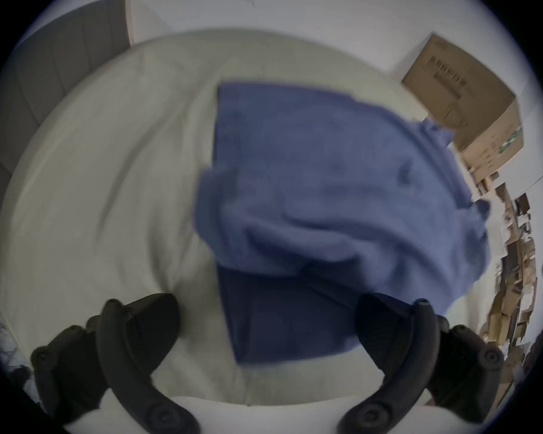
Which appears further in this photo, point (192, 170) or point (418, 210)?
point (418, 210)

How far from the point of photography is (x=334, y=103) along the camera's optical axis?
0.620 ft

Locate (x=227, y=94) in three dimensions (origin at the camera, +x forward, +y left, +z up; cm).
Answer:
(15.5, 4.9, 13.7)

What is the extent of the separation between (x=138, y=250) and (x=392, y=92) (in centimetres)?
70.2

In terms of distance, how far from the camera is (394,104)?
0.972 feet

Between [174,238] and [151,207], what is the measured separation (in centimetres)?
2.7

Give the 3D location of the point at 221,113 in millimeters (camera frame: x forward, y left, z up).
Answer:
(140, 48, 99)

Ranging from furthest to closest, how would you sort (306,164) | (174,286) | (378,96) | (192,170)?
(378,96)
(306,164)
(192,170)
(174,286)

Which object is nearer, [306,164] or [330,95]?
[306,164]

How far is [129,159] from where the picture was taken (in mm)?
103

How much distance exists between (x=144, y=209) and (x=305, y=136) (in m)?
0.146

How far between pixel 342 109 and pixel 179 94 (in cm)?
20.4

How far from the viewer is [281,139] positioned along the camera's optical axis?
0.456ft

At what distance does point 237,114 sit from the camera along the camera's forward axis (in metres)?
0.144

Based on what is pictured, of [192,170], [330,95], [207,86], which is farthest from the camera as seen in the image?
[330,95]

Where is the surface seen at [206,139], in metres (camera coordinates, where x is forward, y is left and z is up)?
(0.124, 0.053, 0.063)

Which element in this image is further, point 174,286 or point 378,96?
point 378,96

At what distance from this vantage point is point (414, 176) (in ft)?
0.521

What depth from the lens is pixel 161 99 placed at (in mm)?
138

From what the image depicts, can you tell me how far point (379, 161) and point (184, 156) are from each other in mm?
187

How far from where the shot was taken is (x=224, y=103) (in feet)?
0.483

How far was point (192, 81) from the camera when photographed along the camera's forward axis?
16.0 cm
